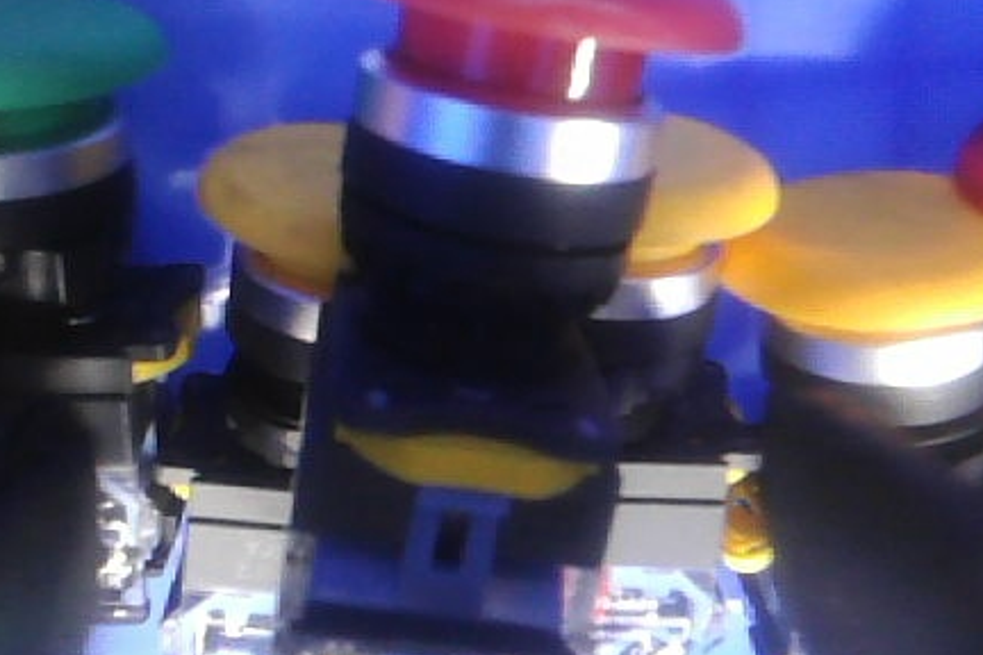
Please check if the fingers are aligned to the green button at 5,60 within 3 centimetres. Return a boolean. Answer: False
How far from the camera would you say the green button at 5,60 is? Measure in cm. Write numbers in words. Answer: Eleven centimetres
